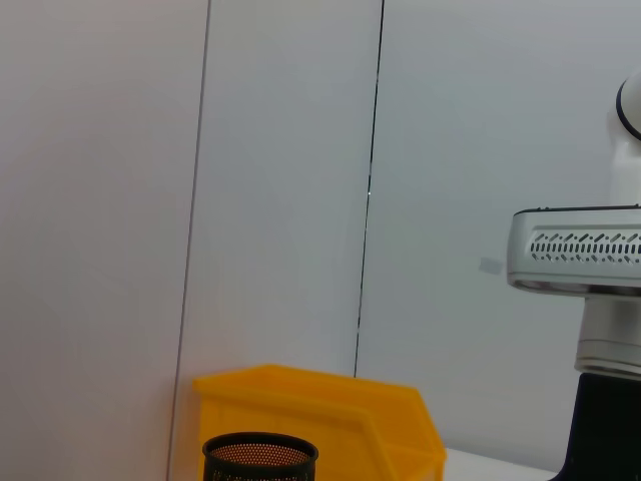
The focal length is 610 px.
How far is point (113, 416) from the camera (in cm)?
56.1
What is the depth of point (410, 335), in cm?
93.7
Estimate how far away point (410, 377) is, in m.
0.932
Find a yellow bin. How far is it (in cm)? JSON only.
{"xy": [373, 433], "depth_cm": 50.8}
